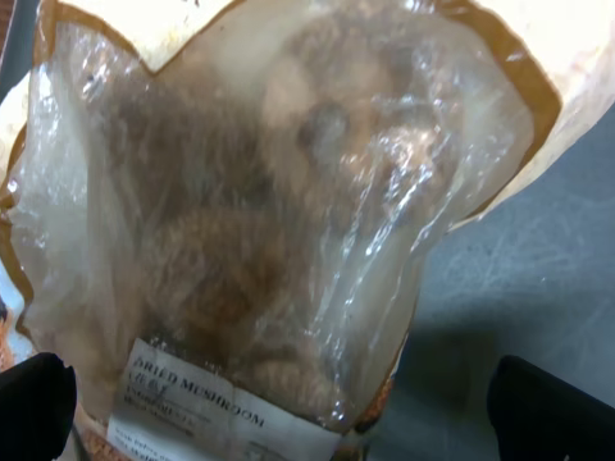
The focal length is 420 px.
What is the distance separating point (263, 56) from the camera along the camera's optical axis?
8.8 cm

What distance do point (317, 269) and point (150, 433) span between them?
5.6cm

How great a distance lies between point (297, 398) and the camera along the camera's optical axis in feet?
0.289

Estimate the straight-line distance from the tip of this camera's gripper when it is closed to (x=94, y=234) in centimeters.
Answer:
5.3

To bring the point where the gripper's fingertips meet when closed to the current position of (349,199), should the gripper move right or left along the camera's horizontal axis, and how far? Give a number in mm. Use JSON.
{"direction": "right", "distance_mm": 18}

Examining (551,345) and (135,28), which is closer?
(135,28)

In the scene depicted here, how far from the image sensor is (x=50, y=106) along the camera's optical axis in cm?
9.5

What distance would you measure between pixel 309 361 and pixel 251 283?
0.81 inches

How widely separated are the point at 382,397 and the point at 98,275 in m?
0.073

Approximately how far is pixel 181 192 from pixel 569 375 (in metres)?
0.106

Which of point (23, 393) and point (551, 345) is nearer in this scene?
point (23, 393)

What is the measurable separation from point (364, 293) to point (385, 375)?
0.020 metres

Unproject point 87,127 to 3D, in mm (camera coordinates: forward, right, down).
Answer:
(94, -52, -24)

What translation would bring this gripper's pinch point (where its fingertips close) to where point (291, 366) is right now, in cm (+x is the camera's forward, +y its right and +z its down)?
(-0.7, 0.6, -0.5)

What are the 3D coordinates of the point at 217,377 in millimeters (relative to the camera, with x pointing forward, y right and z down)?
(88, -20, 32)

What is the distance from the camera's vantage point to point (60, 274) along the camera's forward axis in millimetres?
102

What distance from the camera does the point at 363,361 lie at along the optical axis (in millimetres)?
90

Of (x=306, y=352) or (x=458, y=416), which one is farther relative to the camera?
(x=458, y=416)

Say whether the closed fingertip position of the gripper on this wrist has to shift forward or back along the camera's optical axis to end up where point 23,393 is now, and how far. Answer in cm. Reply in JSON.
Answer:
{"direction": "back", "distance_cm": 2.1}

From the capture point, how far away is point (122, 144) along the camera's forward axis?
92 mm

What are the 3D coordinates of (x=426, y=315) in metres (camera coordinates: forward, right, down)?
(0.112, 0.031, 0.022)

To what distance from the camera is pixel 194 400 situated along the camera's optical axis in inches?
3.51

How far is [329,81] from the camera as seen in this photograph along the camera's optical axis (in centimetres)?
8.8

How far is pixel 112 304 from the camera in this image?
95 mm

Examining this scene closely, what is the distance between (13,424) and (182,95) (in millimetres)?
73
